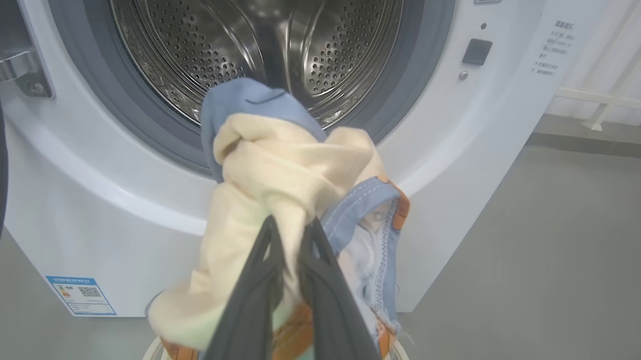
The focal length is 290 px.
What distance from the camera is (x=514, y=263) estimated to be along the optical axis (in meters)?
0.672

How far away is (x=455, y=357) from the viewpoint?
1.591ft

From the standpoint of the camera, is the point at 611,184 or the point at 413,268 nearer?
the point at 413,268

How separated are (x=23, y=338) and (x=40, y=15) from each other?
0.491 m

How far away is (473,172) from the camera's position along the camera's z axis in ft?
1.099

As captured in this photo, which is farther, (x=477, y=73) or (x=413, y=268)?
(x=413, y=268)

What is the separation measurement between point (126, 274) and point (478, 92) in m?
0.478

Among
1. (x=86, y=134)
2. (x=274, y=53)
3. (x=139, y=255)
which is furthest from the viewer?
(x=274, y=53)

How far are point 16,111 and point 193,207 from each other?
7.35 inches

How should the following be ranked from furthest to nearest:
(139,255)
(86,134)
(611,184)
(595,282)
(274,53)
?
1. (611,184)
2. (595,282)
3. (274,53)
4. (139,255)
5. (86,134)

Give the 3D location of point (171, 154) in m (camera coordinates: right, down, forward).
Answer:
(-0.155, -0.026, 0.282)

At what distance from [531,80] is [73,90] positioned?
16.51 inches

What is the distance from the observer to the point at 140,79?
26.5 cm

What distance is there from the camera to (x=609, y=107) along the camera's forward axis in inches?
51.97

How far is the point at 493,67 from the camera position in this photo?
27.2cm

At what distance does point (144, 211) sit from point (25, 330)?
0.348 m

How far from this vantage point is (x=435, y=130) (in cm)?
31.1

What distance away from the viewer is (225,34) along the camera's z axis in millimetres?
452

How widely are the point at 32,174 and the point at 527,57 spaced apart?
48.4 cm

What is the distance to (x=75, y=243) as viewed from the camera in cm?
31.8

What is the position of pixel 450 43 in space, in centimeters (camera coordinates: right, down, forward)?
(11.7, -12.3, 25.8)

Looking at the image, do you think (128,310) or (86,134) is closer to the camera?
(86,134)

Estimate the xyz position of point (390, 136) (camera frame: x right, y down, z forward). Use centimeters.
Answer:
(7.5, -4.7, 31.2)
